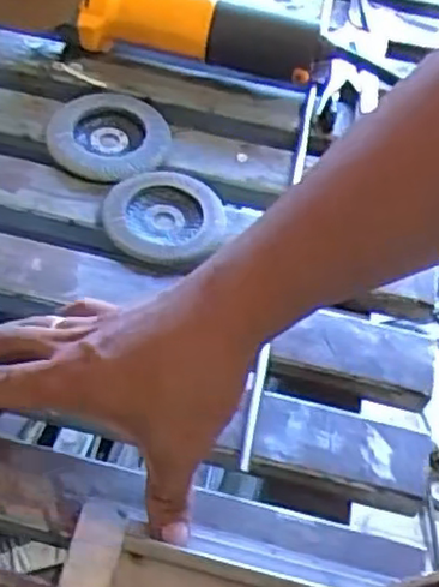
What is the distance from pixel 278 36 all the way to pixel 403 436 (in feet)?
1.099

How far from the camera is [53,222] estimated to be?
0.582 m

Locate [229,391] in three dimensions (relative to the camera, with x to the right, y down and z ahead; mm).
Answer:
(5, 49, 406)

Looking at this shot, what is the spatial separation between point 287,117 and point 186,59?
98mm

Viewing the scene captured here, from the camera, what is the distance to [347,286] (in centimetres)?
40.3

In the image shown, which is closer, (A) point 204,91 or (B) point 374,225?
(B) point 374,225

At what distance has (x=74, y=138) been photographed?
61.9 cm

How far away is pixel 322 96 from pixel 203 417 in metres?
0.384

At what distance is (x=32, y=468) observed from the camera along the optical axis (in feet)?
1.480

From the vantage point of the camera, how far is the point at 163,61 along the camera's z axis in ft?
2.292

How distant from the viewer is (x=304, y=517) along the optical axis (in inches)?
18.23

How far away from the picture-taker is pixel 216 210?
0.592 meters

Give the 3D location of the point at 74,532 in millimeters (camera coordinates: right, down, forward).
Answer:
(-79, 131, 432)

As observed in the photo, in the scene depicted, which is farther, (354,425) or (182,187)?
(182,187)

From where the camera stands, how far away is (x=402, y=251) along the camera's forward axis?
0.399 meters

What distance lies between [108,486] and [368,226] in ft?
0.665

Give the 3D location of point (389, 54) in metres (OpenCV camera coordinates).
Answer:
(0.148, -0.210, 0.754)

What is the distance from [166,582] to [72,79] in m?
0.431

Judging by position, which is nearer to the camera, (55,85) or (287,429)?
(287,429)

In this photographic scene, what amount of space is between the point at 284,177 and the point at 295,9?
9.20 inches

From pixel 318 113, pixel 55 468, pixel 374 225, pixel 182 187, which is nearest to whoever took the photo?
pixel 374 225

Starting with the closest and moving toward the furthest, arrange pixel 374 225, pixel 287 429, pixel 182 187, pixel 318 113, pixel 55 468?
pixel 374 225
pixel 55 468
pixel 287 429
pixel 182 187
pixel 318 113

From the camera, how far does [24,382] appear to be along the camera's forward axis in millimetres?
422
